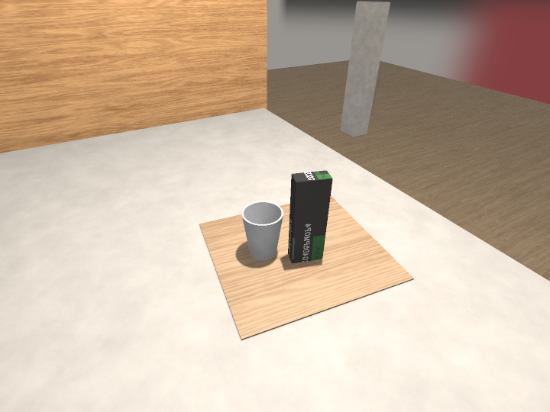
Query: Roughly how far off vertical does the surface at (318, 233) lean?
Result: 0 deg
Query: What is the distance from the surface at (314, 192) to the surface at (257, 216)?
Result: 13 cm
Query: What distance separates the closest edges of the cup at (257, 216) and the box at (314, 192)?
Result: 1 cm
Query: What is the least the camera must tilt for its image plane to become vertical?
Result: 35 deg
